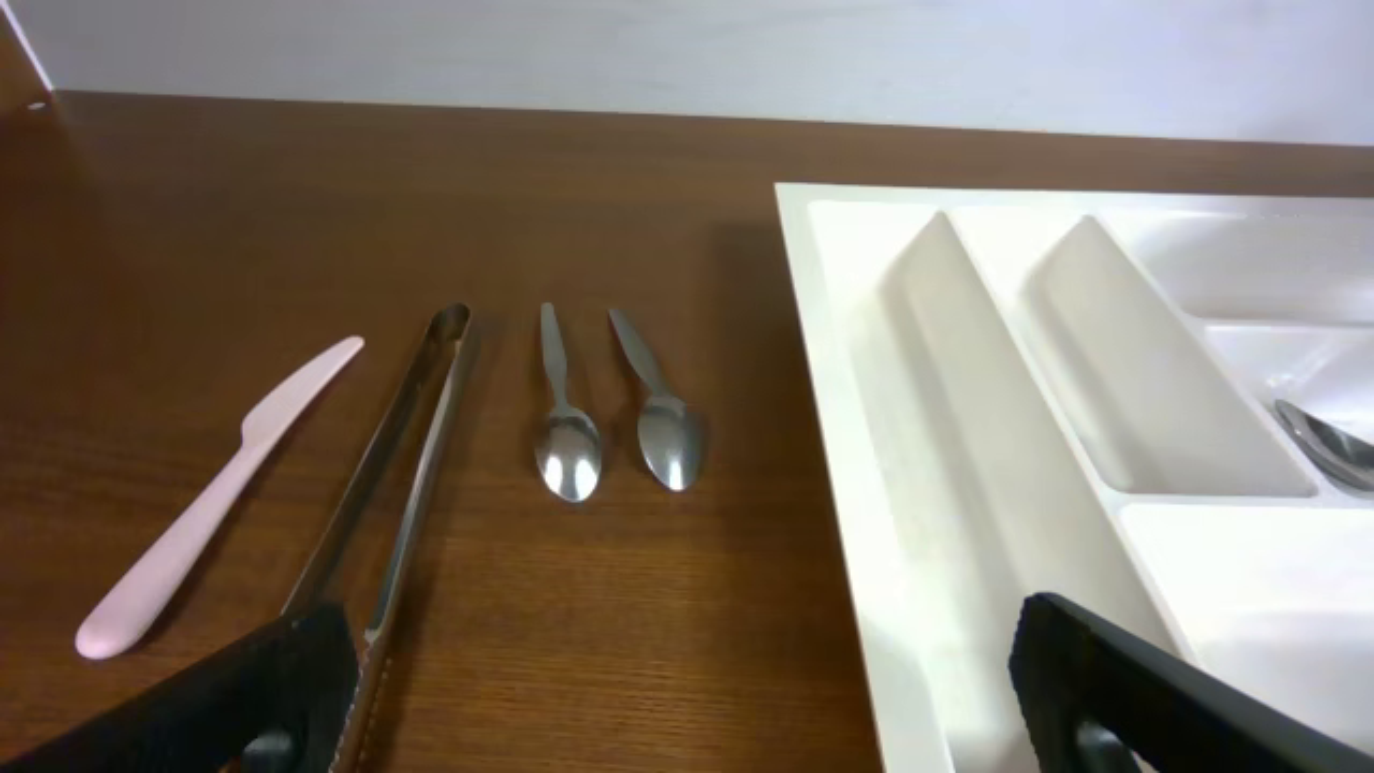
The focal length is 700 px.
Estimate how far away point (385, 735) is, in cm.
21.8
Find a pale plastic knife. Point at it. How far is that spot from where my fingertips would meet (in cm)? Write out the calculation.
Where the fingertips would meet: at (682, 634), depth ≈ 9.5 cm
Pale plastic knife: at (117, 623), depth ≈ 23.6 cm
Forward = object depth − fingertip depth = 23.6 − 9.5 = 14.1 cm
Right of the fingertips ≈ -19.5 cm
Down from the fingertips ≈ 4.7 cm
Distance = √(forward² + right² + down²) = √(14.1² + (-19.5)² + 4.7²) = 24.5 cm
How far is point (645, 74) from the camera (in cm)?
56.4
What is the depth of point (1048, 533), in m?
0.257
